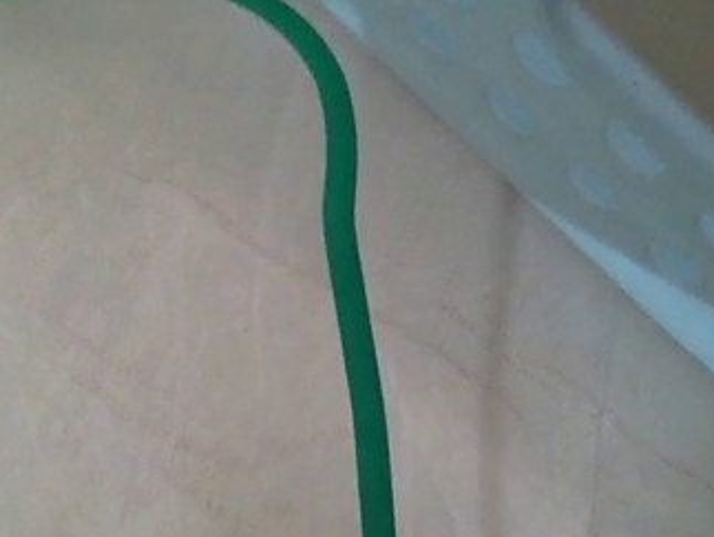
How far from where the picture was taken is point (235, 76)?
0.451ft

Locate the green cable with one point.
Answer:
[350, 350]

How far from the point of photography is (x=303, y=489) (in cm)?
12.4

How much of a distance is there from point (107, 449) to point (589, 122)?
79 millimetres

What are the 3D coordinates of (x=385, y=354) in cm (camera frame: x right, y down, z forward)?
(0.4, 1.3, 13.0)

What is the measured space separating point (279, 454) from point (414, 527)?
0.072 ft

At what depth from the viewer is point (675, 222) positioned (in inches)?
3.93

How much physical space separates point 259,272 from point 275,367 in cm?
1.5

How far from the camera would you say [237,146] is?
13.5 cm

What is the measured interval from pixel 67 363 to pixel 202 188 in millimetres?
33

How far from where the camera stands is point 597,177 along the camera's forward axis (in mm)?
107

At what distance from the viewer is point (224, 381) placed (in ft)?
0.416

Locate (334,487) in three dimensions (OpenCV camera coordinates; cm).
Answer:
(-0.3, 3.2, 12.5)

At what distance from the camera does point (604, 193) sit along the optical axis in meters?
0.109

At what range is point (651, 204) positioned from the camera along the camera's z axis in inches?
3.97
